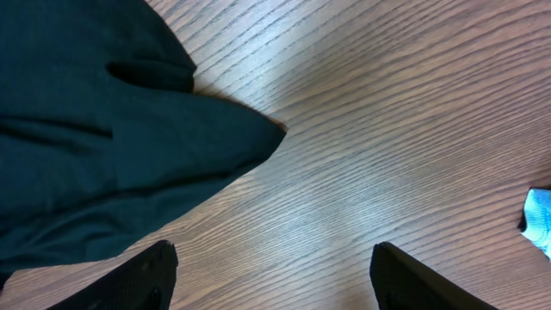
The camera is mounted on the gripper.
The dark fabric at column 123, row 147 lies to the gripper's left.
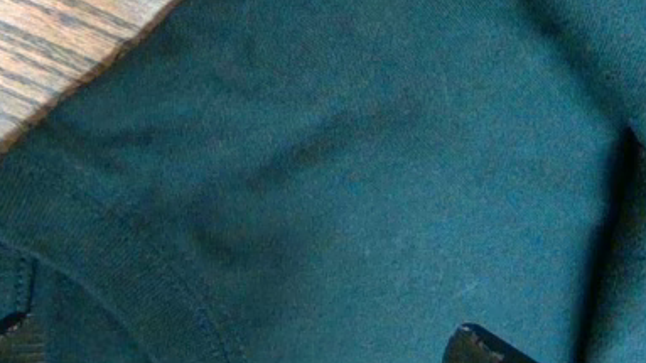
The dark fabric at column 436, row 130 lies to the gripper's right.
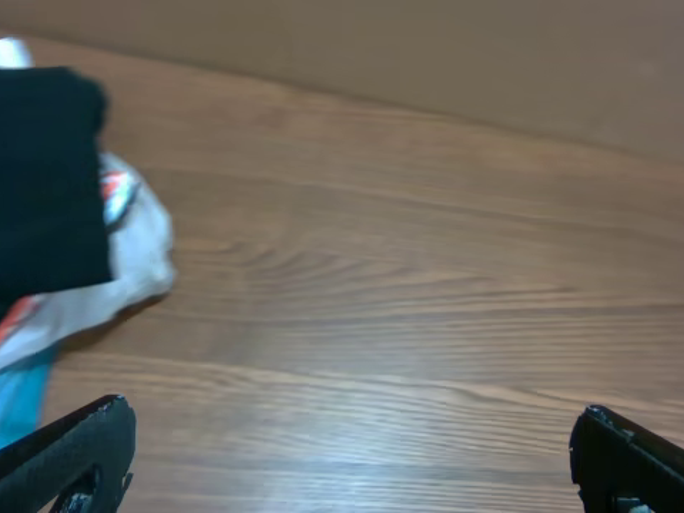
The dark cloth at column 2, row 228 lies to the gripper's left.
